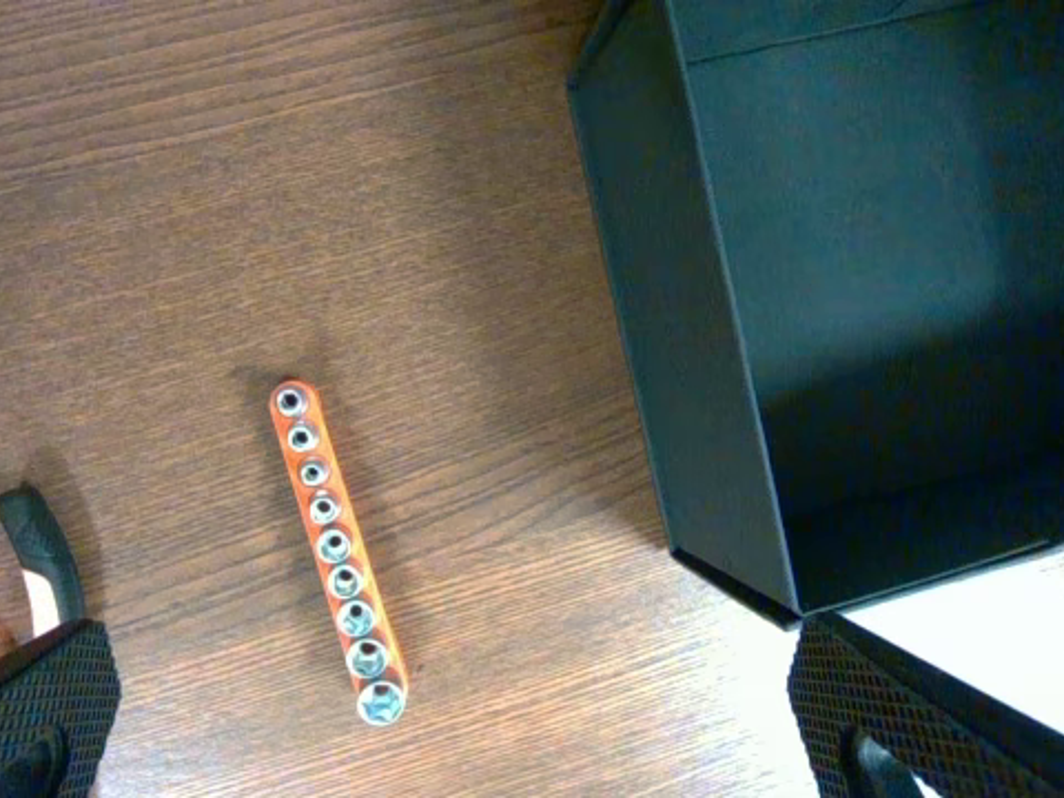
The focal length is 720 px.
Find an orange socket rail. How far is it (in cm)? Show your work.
Pixel: (295, 408)
Edge pixels: (290, 383), (391, 720)
Span in the image = √((391 - 290)² + (720 - 383)²) = 352 px
True span ≈ 12.0 cm
Distance = focal length · true span / span in the image = 720 · 12.0 / 352 = 24.5 cm
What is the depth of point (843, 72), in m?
0.270
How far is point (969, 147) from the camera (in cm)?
27.5
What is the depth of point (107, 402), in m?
0.253
